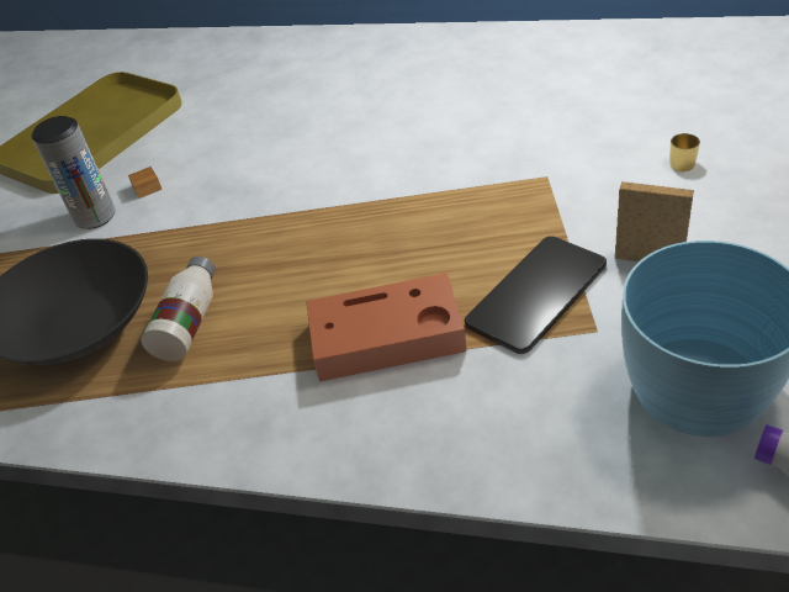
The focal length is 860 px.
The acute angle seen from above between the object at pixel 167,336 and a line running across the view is 80 degrees.
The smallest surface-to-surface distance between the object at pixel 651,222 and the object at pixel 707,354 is 8.2 cm.
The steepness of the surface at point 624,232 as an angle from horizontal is 90 degrees.
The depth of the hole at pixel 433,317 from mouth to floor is 1.0 cm.
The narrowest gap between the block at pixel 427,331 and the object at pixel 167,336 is 11.1 cm.
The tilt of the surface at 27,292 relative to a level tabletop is 43 degrees.
